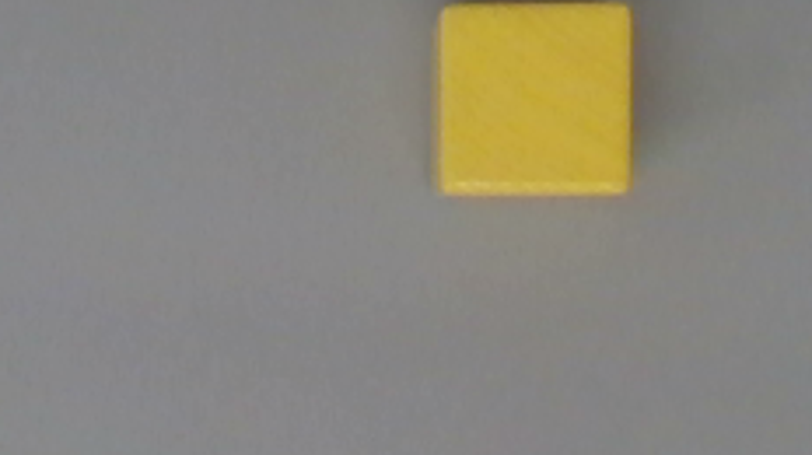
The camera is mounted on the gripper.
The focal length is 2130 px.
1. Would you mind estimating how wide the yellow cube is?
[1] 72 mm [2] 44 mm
[2]
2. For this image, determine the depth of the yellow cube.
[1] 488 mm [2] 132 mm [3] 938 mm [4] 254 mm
[1]
